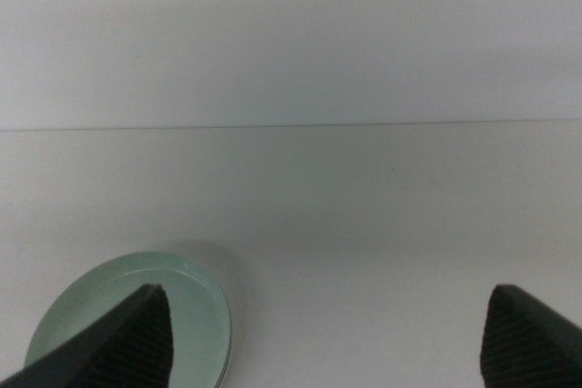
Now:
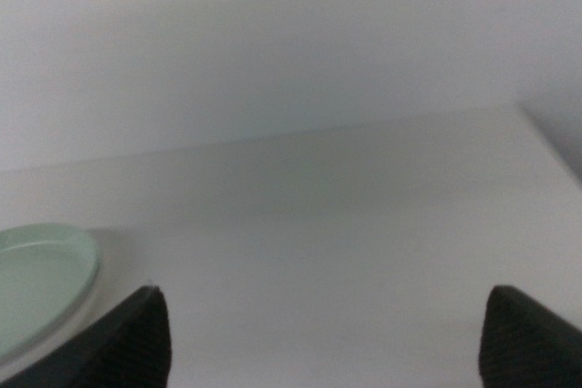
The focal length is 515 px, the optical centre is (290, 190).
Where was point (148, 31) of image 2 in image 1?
[256, 23]
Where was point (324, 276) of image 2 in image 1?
[442, 368]
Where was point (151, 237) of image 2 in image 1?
[267, 272]
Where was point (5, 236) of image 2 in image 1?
[130, 259]
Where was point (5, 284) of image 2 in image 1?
hidden
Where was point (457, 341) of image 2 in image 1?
out of view
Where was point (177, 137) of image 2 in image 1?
[277, 118]
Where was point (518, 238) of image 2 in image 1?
out of view
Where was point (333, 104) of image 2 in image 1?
[451, 103]
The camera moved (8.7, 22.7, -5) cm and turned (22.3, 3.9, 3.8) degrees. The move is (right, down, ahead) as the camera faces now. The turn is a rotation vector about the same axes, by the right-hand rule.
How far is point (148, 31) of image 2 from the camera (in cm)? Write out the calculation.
Same point in image 1: (256, 23)
Lens distortion: small
Corrected for the turn = (256, 23) rotated by (-22.3, -3.9, -3.8) degrees = (218, 232)
Disparity in y = 232 - 31 = 201 px
Pixels from centre = 232 - 190 = 42 px
Depth = (focal length * move down - pixels from centre * move ahead) / disparity = (515 * 22.7 - 42 * (-5)) / 201 = (11690.5 - (-210)) / 201 = 11900.5 / 201 = 59.2 cm
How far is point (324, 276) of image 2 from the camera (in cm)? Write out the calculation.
Same point in image 1: (442, 368)
Lens distortion: small
Corrected for the turn = (442, 368) rotated by (-22.3, -3.9, -3.8) degrees = (459, 622)
Disparity in y = 622 - 276 = 346 px
Pixels from centre = 622 - 190 = 432 px
Depth = (focal length * move down - pixels from centre * move ahead) / disparity = (515 * 22.7 - 432 * (-5)) / 346 = (11690.5 - (-2160)) / 346 = 13850.5 / 346 = 40.0 cm
